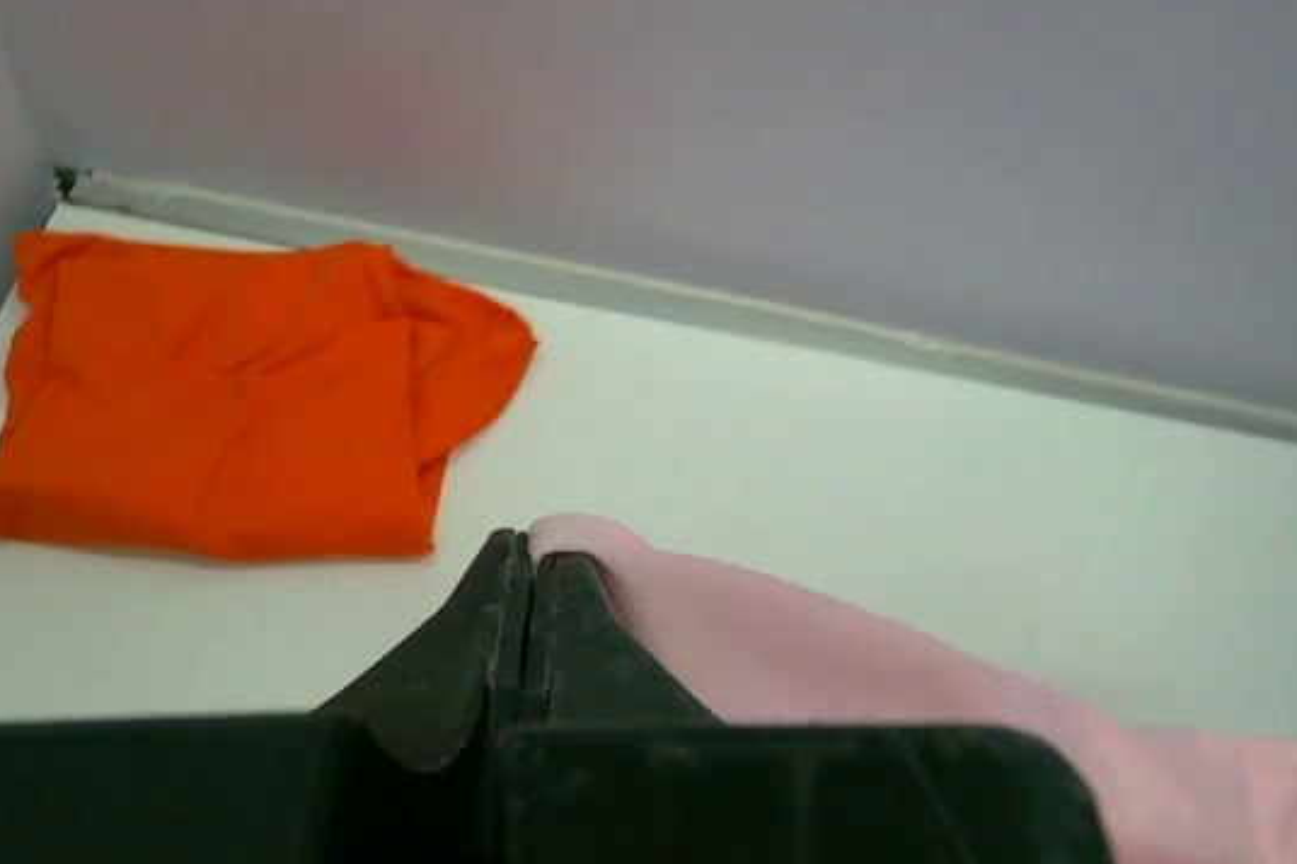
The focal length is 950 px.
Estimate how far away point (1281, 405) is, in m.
0.723
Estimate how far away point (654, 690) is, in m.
0.085
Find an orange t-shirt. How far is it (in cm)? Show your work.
Pixel: (214, 402)
Edge pixels: (9, 375), (495, 418)
Apparent span = √((495 − 9)² + (418 − 375)²) = 488 px
True span ≈ 27.0 cm
Distance from the camera = focal length × true span ÷ apparent span = 950 × 27.0 ÷ 488 = 52.6 cm
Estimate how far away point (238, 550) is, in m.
0.490
